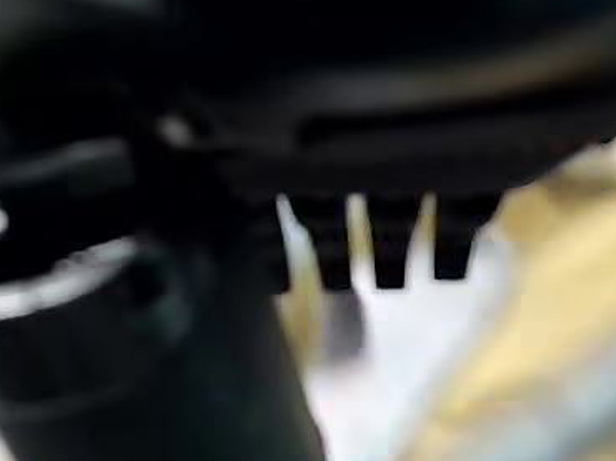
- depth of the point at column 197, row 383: 65 mm
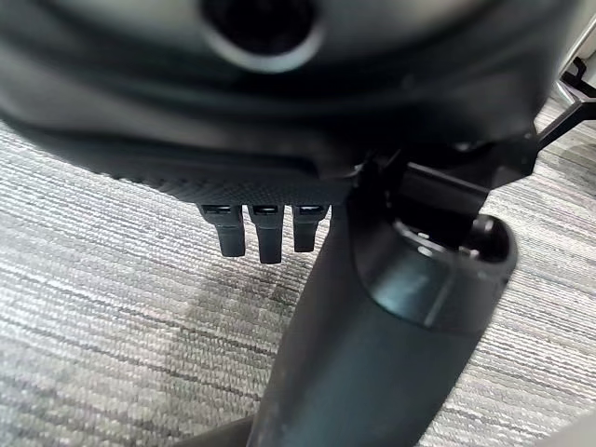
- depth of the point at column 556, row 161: 599 mm
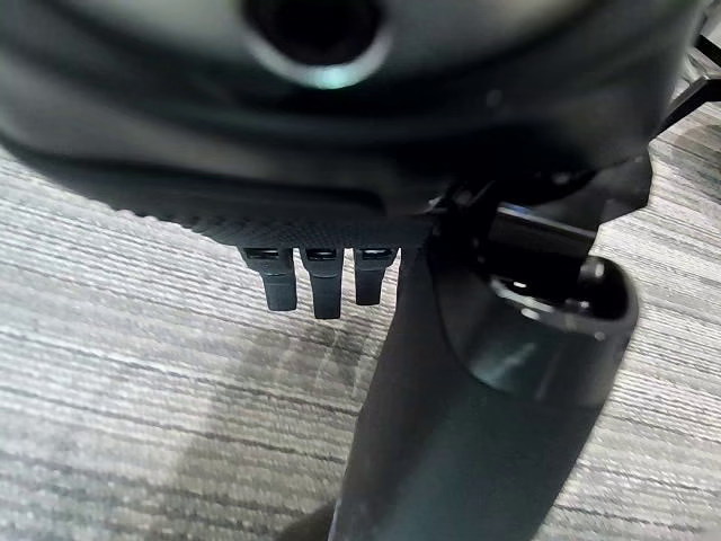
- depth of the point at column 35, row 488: 141 mm
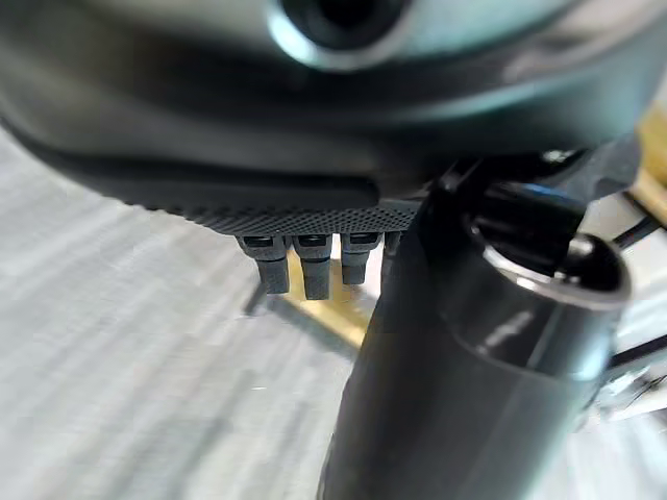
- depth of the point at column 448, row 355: 61 mm
